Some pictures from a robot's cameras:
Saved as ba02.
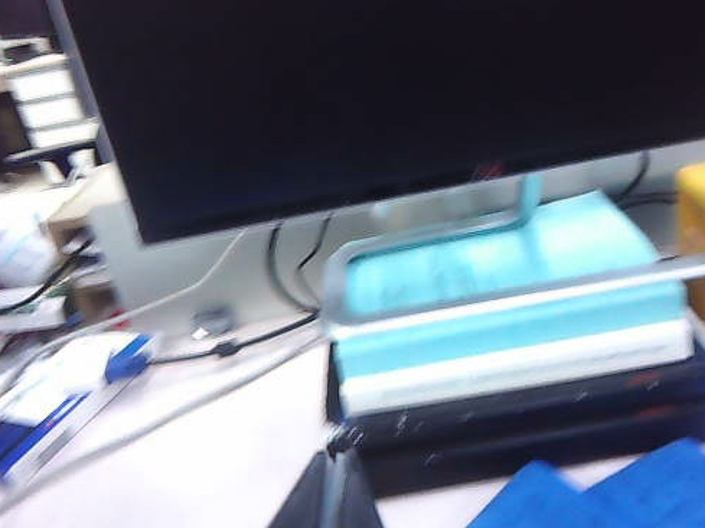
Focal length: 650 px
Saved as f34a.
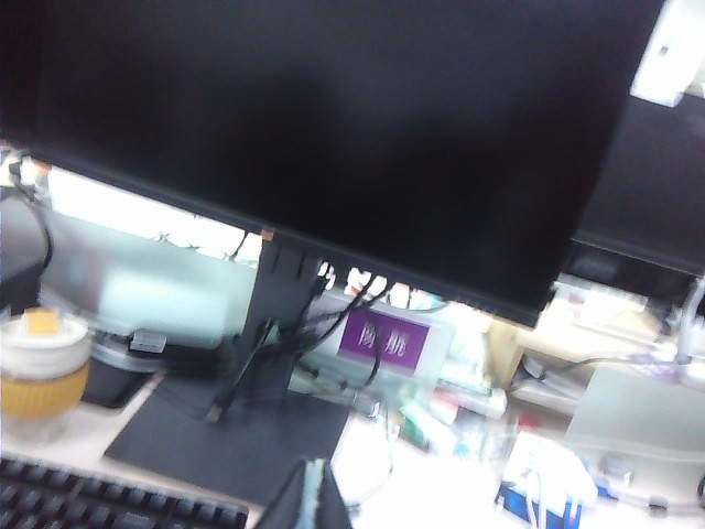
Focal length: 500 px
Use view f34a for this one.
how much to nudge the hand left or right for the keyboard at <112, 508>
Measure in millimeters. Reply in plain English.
The horizontal offset in the image from the tool tip to the keyboard at <112, 508> is 207 mm to the left.
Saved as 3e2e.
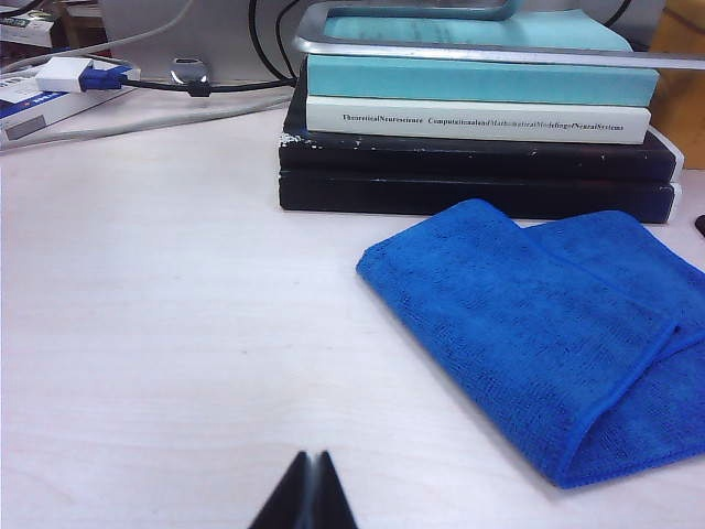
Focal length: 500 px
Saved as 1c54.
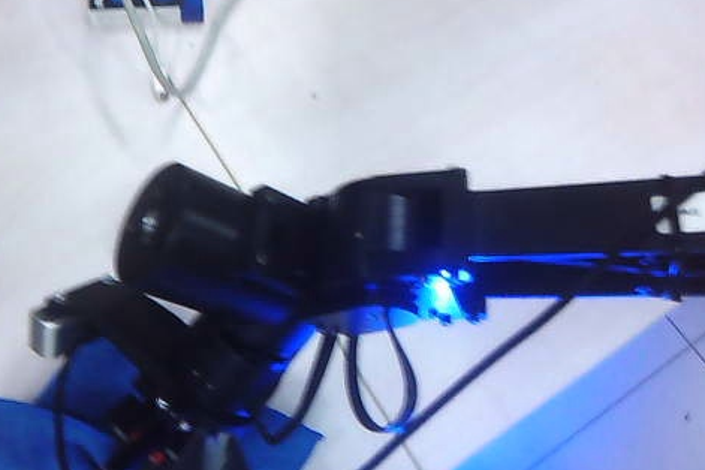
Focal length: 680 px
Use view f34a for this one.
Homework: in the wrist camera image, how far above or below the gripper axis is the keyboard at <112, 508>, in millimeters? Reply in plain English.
Measured in the wrist cam image, the keyboard at <112, 508>'s vertical distance from the end effector's aim line is 310 mm down.
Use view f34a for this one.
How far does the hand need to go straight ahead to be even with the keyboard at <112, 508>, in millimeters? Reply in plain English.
The forward distance from the fingertips along the approach axis to the keyboard at <112, 508> is 208 mm.
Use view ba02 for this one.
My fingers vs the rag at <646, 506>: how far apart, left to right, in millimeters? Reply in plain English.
The arm's lateral step to align the jaws with the rag at <646, 506> is 165 mm to the right.
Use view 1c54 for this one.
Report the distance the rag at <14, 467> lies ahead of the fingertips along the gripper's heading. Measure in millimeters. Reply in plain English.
Moving straight along its axis, the tool tip reaches the level of the rag at <14, 467> after 207 mm.
